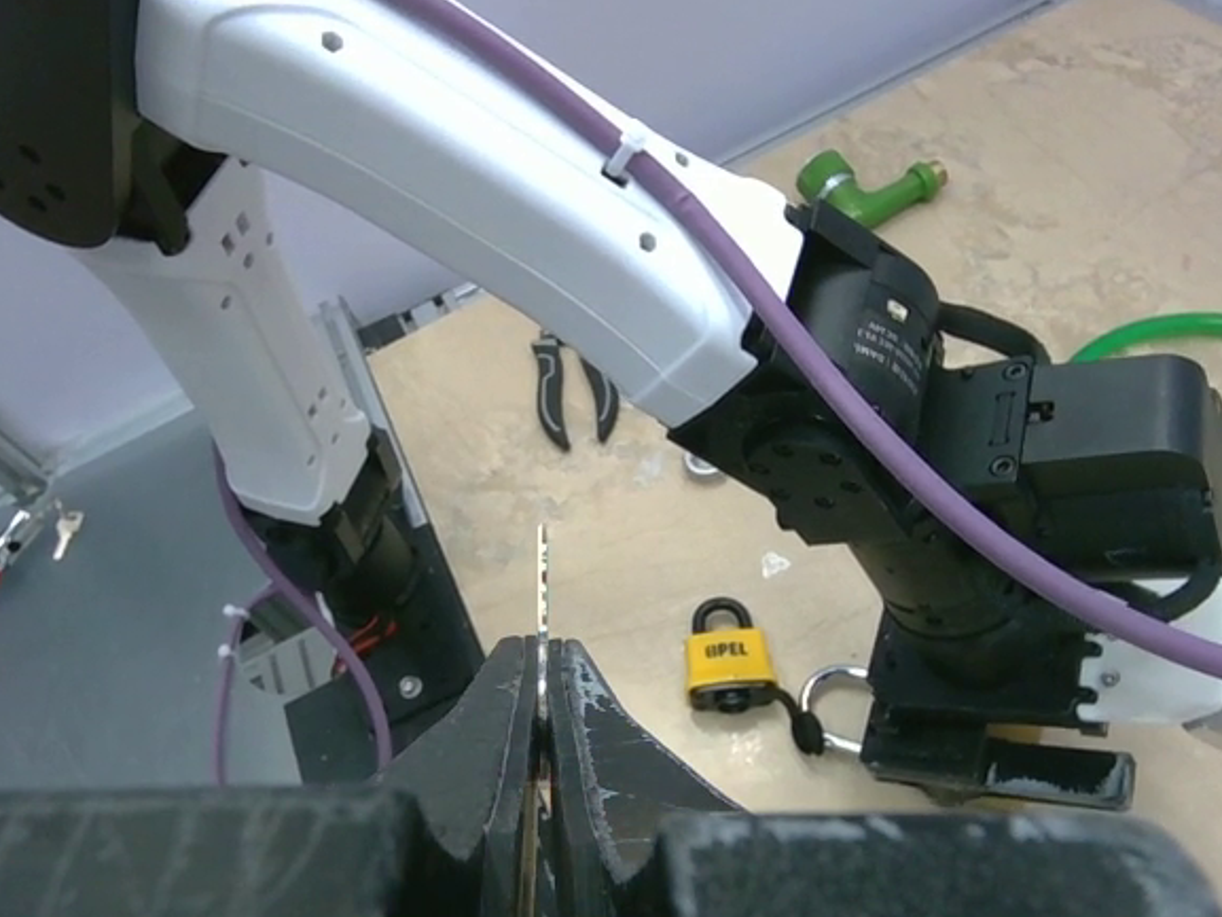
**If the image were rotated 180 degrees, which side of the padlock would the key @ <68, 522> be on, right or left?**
Right

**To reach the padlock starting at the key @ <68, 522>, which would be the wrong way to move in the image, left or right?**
Left

